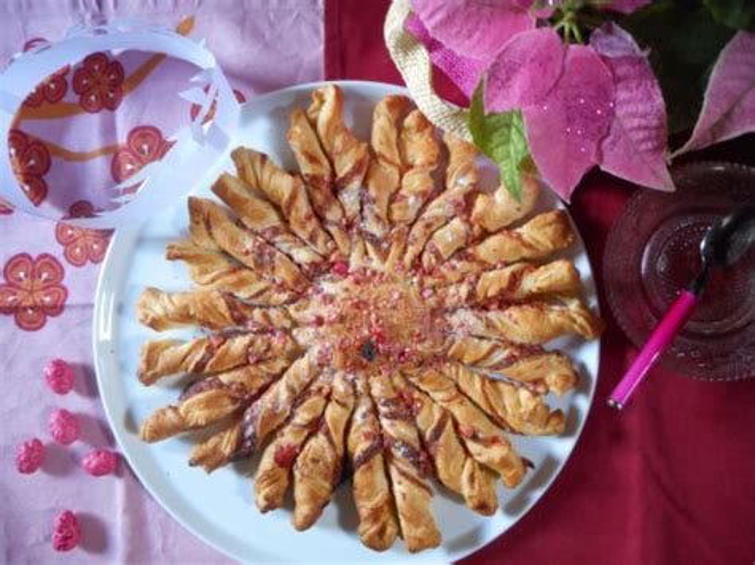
How far from the pink flower petal near (633, 113) is the green leaf near (500, 140)? A rough figure will do. Don't use digits.
seventy millimetres
Hey, which is nearer the camera, pixel (15, 269) or the pink flower petal near (633, 113)?
the pink flower petal near (633, 113)
Which is nearer to the camera, would you say: the pink utensil handle or the green leaf near (500, 140)?
the green leaf
